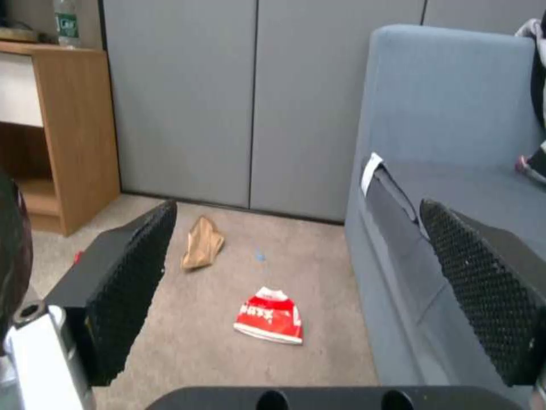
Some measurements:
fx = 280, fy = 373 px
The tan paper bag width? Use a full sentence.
The real-world width of the tan paper bag is close to 11.1cm.
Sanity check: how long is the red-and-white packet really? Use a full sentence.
At its longest, the red-and-white packet measures roughly 16.1cm.
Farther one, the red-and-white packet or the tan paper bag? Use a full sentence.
Of the red-and-white packet and the tan paper bag, the more remote from the camera is the tan paper bag.
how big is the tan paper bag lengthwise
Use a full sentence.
The length of the tan paper bag is about 18.0cm.
